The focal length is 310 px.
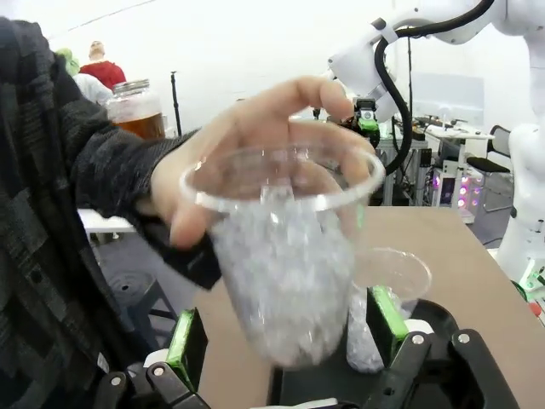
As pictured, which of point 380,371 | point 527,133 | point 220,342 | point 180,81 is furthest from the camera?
point 180,81

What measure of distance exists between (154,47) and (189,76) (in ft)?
2.119

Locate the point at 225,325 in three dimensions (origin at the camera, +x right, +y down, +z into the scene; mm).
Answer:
(-80, 157, 437)

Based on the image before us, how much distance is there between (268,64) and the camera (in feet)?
10.731

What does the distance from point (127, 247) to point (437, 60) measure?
3.810 metres

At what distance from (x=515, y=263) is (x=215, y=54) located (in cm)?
362.5

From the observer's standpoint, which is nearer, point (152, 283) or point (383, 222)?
point (383, 222)

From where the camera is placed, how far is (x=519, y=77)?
270.1cm

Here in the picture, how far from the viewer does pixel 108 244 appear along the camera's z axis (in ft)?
8.251

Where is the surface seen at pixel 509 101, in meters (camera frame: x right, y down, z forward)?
(2.913, -1.491, 2.897)

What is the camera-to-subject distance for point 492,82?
113.07 inches

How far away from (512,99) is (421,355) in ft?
14.159

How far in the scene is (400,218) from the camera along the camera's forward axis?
28.34 inches

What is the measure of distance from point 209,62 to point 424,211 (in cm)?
338.4

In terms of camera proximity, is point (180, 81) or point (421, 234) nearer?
point (421, 234)

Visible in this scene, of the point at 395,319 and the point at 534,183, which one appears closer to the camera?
the point at 395,319

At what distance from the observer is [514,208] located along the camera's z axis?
1.963ft

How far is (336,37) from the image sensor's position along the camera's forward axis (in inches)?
120.87

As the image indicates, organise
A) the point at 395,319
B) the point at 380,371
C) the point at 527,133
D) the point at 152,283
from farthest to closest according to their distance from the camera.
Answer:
the point at 152,283
the point at 527,133
the point at 380,371
the point at 395,319

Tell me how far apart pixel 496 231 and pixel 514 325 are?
2.566 meters

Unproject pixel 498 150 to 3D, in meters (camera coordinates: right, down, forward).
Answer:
(2.401, -0.761, 2.702)

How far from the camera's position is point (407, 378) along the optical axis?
0.075 m

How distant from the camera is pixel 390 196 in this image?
235.7 cm
